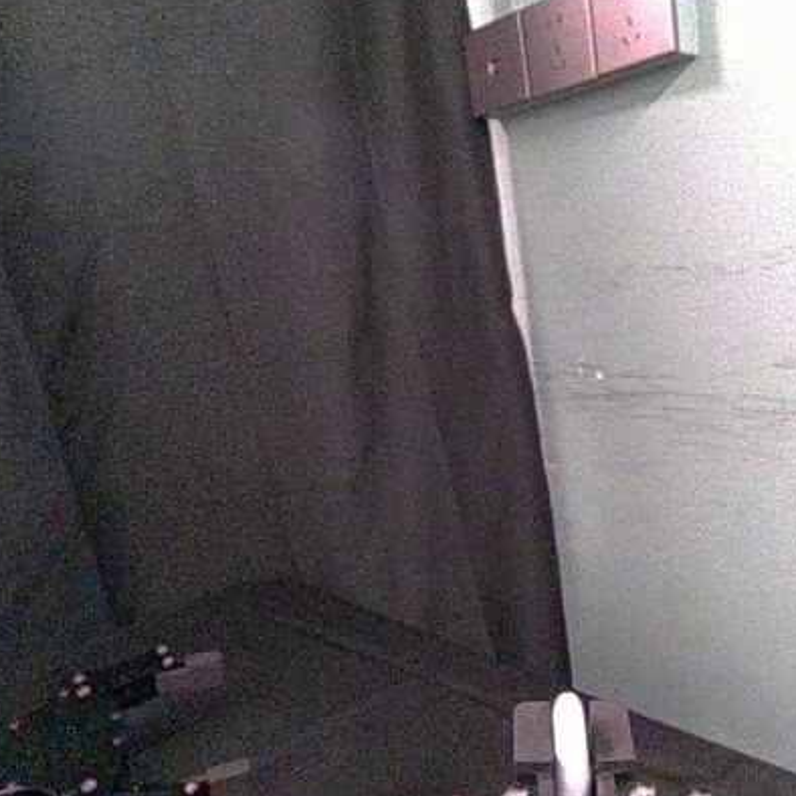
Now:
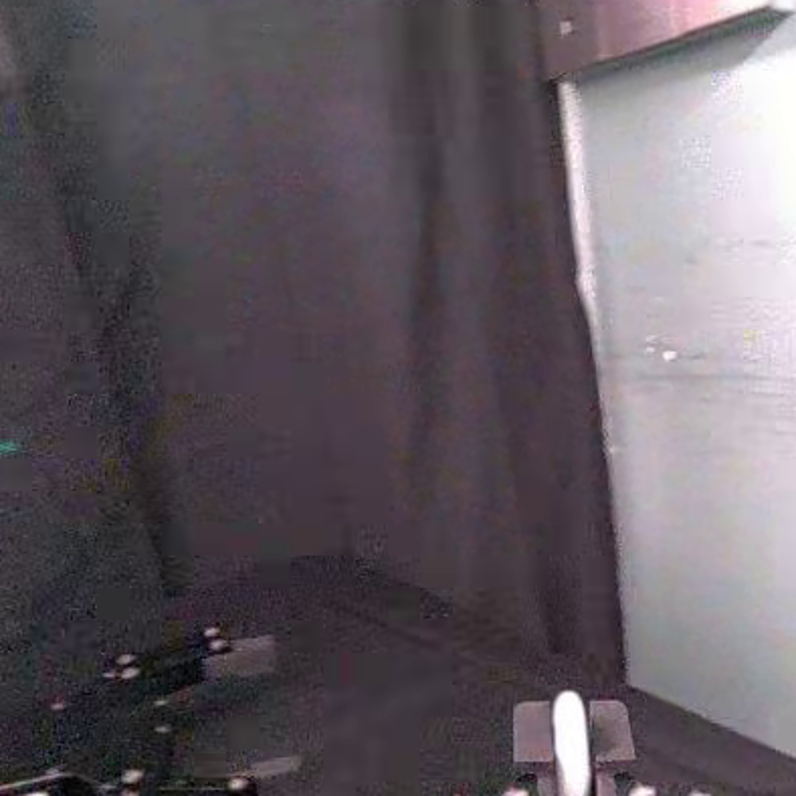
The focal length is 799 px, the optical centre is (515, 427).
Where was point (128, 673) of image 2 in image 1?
[81, 692]
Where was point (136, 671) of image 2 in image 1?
[89, 689]
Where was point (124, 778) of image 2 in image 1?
[81, 787]
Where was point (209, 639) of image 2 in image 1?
[160, 656]
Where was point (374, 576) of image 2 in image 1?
[321, 597]
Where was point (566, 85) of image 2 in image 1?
[494, 121]
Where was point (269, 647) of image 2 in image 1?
[218, 663]
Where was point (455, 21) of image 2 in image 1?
[386, 61]
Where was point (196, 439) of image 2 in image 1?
[140, 469]
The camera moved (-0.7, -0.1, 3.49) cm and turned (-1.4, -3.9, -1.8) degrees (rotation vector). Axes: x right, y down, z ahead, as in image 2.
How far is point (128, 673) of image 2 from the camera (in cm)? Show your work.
Same point in image 1: (81, 692)
Lens distortion: small
Corrected for the turn = (81, 692) rotated by (1.4, 3.9, 1.8) degrees = (145, 650)
Shift in y = 650 - 673 = -23 px
Pixels from centre = 650 - 427 = 223 px
Depth = (focal length * move down - pixels from centre * move ahead) / shift = (799 * (-0.1) - 223 * 3.49) / (-23) = (-79.9 - 778.27) / (-23) = -858.17 / (-23) = 37.3 cm
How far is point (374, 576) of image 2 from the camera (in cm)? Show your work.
Same point in image 1: (321, 597)
Lens distortion: small
Corrected for the turn = (321, 597) rotated by (1.4, 3.9, 1.8) degrees = (374, 569)
Shift in y = 569 - 576 = -7 px, too small to triangulate
Estimated depth: about 80.8 cm
